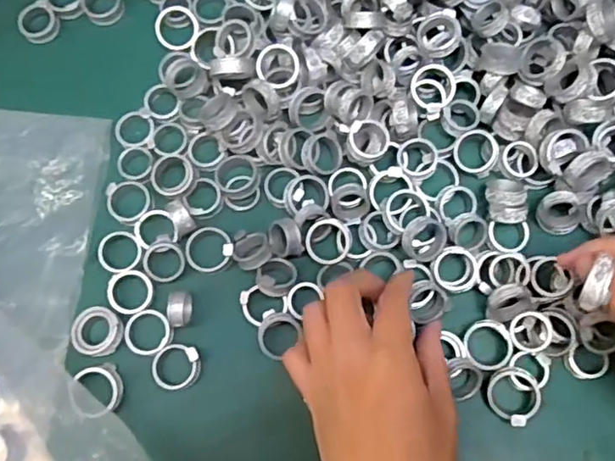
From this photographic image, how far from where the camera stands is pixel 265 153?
36.4cm

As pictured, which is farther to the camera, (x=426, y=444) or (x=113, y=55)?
(x=113, y=55)

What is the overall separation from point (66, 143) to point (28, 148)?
0.023 meters

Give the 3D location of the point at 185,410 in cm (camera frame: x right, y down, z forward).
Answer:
(-6.8, 10.1, 33.8)

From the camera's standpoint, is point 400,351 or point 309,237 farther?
point 309,237

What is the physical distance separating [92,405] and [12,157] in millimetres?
164

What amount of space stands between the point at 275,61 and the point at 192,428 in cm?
22.4

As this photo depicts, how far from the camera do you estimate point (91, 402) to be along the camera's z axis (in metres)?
0.331

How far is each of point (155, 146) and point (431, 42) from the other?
0.184 meters

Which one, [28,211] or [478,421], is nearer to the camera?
[478,421]

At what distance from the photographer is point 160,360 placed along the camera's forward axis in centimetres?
34.9

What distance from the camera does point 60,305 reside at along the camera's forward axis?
14.11 inches

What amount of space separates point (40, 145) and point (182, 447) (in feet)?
0.674

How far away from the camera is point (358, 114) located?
0.374 meters

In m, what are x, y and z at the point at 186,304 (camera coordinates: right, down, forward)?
(-0.070, 0.043, 0.348)

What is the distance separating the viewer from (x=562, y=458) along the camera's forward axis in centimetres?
32.6

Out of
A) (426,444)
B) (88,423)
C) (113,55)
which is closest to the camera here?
(426,444)

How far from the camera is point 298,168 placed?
14.45 inches

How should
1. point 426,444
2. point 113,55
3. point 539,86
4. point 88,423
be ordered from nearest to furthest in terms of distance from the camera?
point 426,444 < point 88,423 < point 539,86 < point 113,55

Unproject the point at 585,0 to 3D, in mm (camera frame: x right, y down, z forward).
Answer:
(170, -141, 360)

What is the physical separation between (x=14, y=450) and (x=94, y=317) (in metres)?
0.084

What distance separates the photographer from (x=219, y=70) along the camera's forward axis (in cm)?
36.1

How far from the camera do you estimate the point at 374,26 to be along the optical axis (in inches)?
14.12
